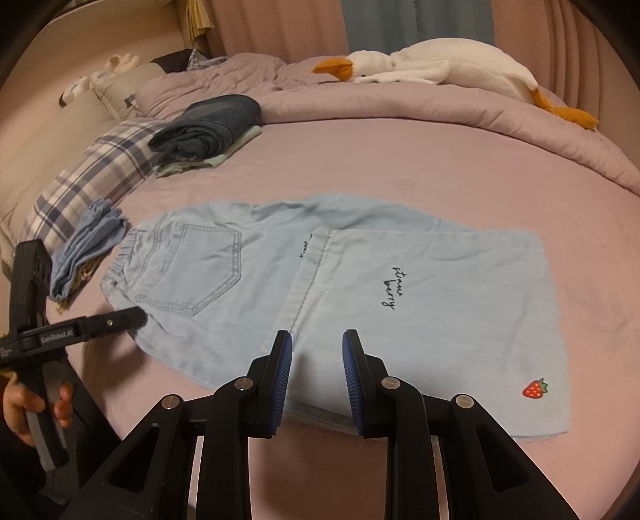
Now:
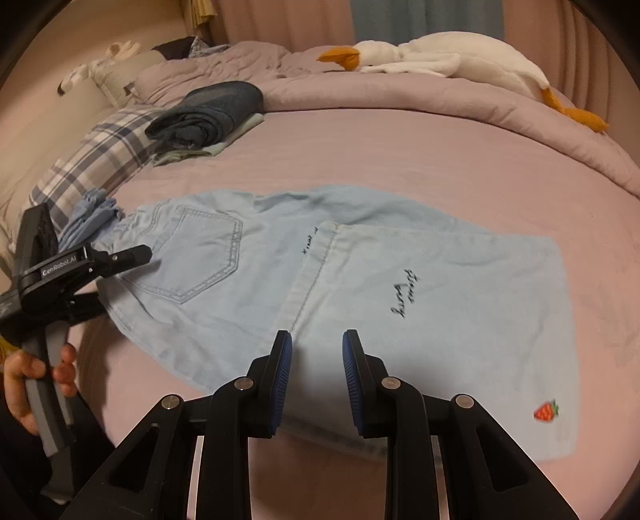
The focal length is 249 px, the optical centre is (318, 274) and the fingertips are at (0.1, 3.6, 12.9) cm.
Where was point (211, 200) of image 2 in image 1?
[210, 213]
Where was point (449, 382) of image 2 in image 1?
[437, 365]
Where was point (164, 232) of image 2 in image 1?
[168, 250]
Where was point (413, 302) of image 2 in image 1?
[402, 295]
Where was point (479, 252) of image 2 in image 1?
[461, 247]
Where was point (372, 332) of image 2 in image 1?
[364, 324]
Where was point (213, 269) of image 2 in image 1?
[219, 281]
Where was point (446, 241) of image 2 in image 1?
[431, 240]
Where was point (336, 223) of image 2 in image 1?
[329, 228]
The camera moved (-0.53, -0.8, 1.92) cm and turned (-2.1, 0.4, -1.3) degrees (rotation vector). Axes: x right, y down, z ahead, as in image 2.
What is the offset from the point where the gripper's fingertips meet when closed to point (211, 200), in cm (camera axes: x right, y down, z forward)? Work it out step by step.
Same point in image 1: (210, 213)
Lens distortion: too large to triangulate
Depth ≈ 26.2 cm
Right of the camera ≈ -12.5 cm
Down from the camera ≈ -8.7 cm
Offset = (right, down, depth) - fingertips = (-12.5, -8.7, 26.2) - (0.1, 3.6, 12.9) = (-12.6, -12.3, 13.3) cm
Between the fingers? no
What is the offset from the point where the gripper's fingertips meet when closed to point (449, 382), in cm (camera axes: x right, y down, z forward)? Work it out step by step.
Same point in image 1: (437, 365)
Lens distortion: too large to triangulate
Depth ≈ 12.2 cm
Right of the camera ≈ 7.7 cm
Down from the camera ≈ 6.4 cm
Offset = (right, down, depth) - fingertips = (7.7, 6.4, 12.2) - (0.1, 3.6, 12.9) = (7.6, 2.8, -0.7) cm
Between the fingers? no
